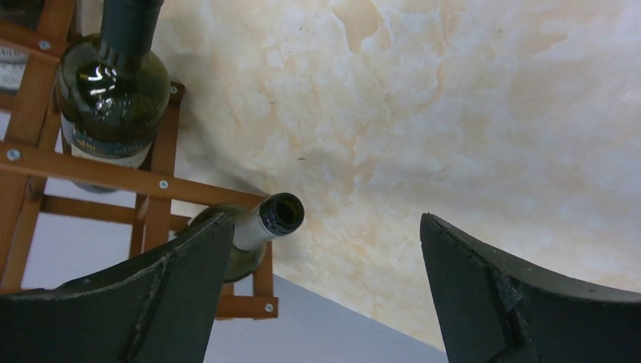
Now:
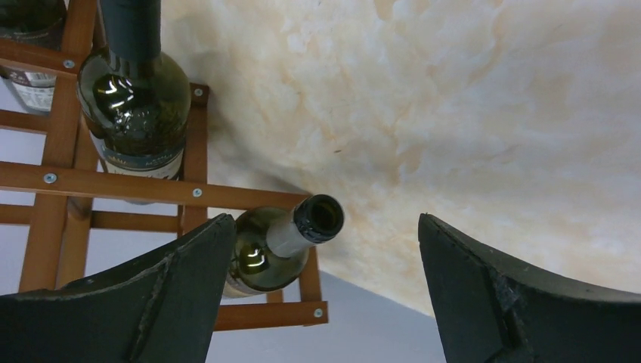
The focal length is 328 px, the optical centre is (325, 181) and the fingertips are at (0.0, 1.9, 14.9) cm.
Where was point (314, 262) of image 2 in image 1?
[269, 260]
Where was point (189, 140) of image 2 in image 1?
[159, 134]
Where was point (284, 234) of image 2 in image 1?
[247, 227]
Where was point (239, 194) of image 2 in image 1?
[204, 190]
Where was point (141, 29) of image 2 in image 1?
[139, 27]
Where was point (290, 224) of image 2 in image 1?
[254, 218]
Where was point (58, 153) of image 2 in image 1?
[23, 131]
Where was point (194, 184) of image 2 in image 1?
[161, 176]
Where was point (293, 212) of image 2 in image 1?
[258, 207]
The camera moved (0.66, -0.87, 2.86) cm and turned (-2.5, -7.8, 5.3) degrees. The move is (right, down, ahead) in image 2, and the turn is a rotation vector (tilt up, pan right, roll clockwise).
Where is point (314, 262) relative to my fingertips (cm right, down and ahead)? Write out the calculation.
Match in image 1: (269, 260)
Lens distortion: small
Without the rotation = (269, 260) rotated by (2.5, 7.8, -5.3) degrees = (321, 247)
Parallax in y = 247 − 262 = -15 px
Pixels from centre = 247 − 181 = 66 px
Depth = (focal length × move down − pixels from centre × move ahead) ÷ parallax = (328 × (-0.87) − 66 × 2.86) ÷ (-15) = (-285.36 − 188.76) ÷ (-15) = -474.12 ÷ (-15) = 31.6 cm
Right of the camera = (x − centre x) × depth ÷ focal length = (314 − 325) × 31.6 ÷ 328 = -1.1 cm
Down from the camera = (y − centre y) × depth ÷ focal length = (262 − 181) × 31.6 ÷ 328 = 7.8 cm
From the fingertips = (right, down, depth) − fingertips = (-1.1, 7.8, 31.6) − (0.0, 1.9, 14.9) = (-1.1, 5.9, 16.7) cm
Between the fingers? no
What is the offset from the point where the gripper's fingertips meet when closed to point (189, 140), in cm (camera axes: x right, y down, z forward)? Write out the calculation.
Match in image 1: (159, 134)
Lens distortion: small
Without the rotation = (159, 134) rotated by (2.5, 7.8, -5.3) degrees = (207, 135)
Parallax in x = 207 − 189 = 18 px
Pixels from centre = 207 − 325 = -118 px
Depth = (focal length × move right − pixels from centre × move ahead) ÷ parallax = (328 × 0.66 − (-118) × 2.86) ÷ 18 = (216.48 − (-337.48)) ÷ 18 = 553.96 ÷ 18 = 30.8 cm
Right of the camera ≈ -12.9 cm
Down from the camera ≈ -3.9 cm
From the fingertips = (right, down, depth) − fingertips = (-12.9, -3.9, 30.8) − (0.0, 1.9, 14.9) = (-12.9, -5.8, 15.9) cm
Between the fingers? no
